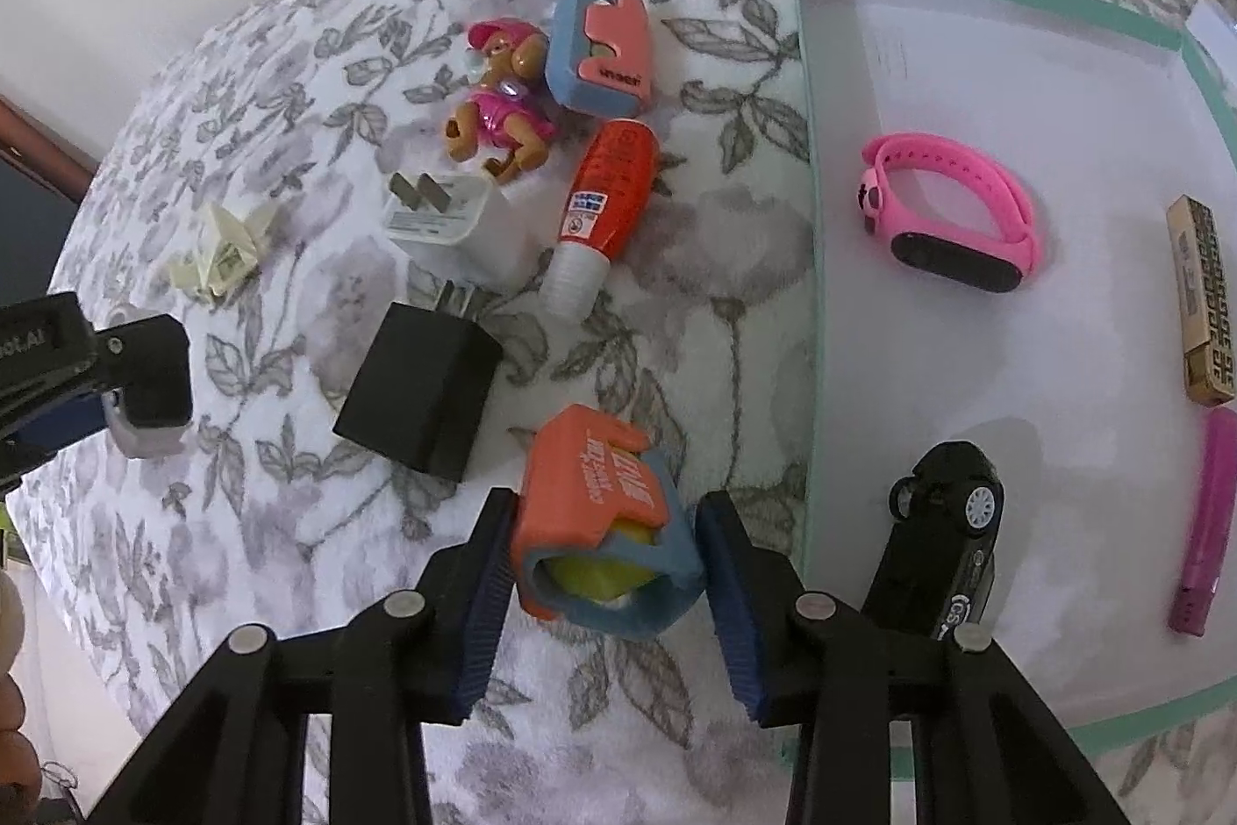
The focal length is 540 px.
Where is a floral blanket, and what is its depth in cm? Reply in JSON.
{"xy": [604, 758], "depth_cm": 13.6}
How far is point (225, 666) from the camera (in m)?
0.055
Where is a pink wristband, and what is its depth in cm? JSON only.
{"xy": [966, 255], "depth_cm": 13.1}
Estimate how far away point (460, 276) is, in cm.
18.7
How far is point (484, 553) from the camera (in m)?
0.091
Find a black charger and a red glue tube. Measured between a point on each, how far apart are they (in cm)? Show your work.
Black charger: at (415, 402), depth ≈ 16.0 cm
Red glue tube: at (610, 192), depth ≈ 17.4 cm
Difference across the image ≈ 9.2 cm
Depth difference = 17.4 - 16.0 = 1.4 cm
Distance = √(difference across the image² + depth difference²) = √(9.2² + 1.4²) = 9.3 cm
